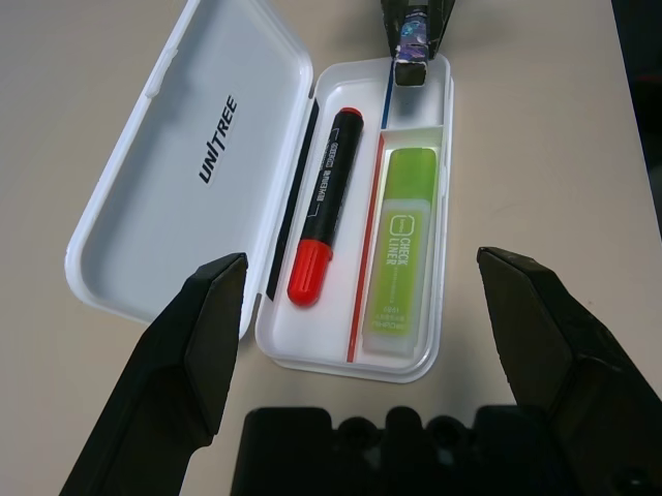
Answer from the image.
Prompt: Determine whether the surface at (291, 213) or the surface at (112, 458) is closer to the camera.
Response: The surface at (112, 458) is closer to the camera.

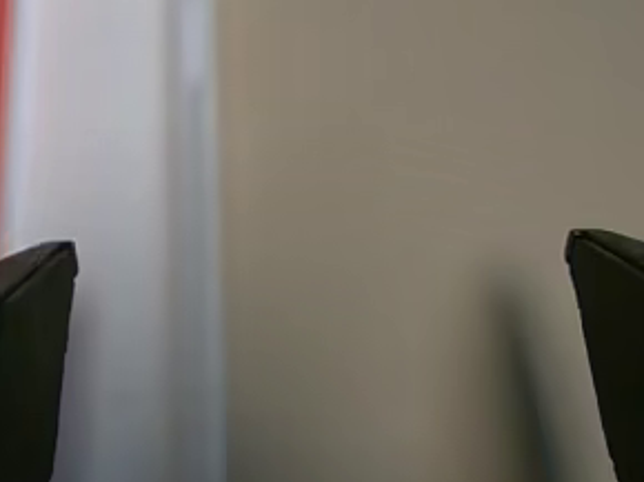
Prompt: Determine whether the surface at (36, 349) or the surface at (216, 54) is closer to the camera.
Response: The surface at (36, 349) is closer to the camera.

